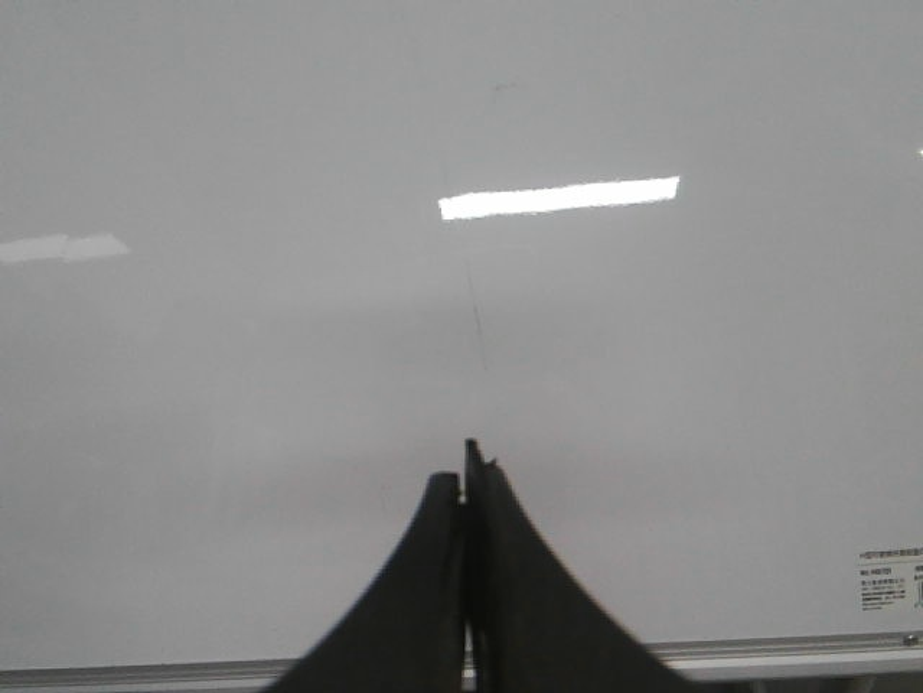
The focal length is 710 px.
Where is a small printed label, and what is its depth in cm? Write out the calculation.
Location: (887, 579)
Edge pixels: (889, 550), (889, 611)
Span in the image = 611 - 550 = 61 px
True span ~ 2.7 cm
Depth = focal length * true span / span in the image = 710 * 2.7 / 61 = 31.4 cm
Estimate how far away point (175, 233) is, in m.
0.314
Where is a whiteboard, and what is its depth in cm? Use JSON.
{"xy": [218, 435], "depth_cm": 31.7}
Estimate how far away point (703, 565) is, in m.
0.310
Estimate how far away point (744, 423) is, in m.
0.305
